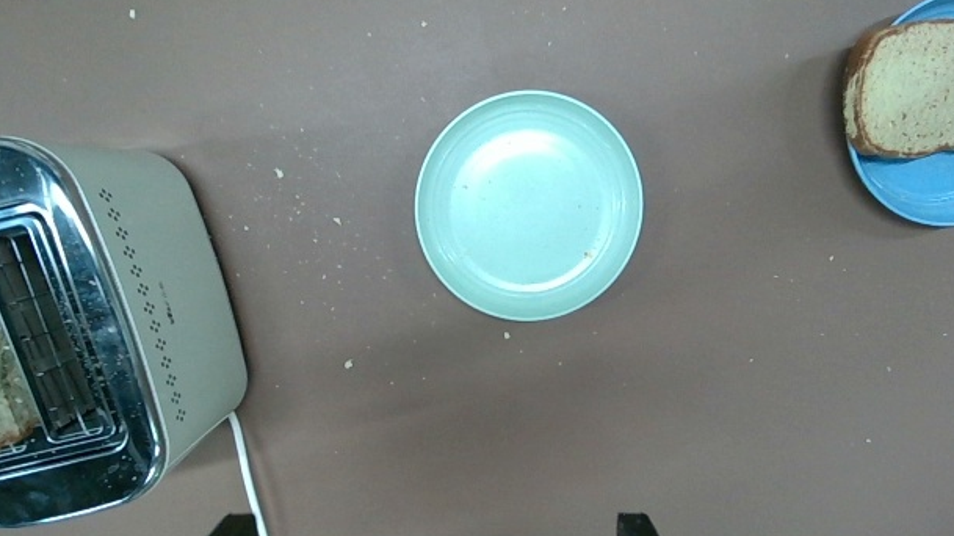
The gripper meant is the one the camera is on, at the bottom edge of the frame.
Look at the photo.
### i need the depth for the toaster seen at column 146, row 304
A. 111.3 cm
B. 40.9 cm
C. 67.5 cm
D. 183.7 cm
B

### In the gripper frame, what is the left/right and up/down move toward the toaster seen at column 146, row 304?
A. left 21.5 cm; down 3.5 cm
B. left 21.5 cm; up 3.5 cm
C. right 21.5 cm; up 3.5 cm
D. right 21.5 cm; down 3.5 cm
B

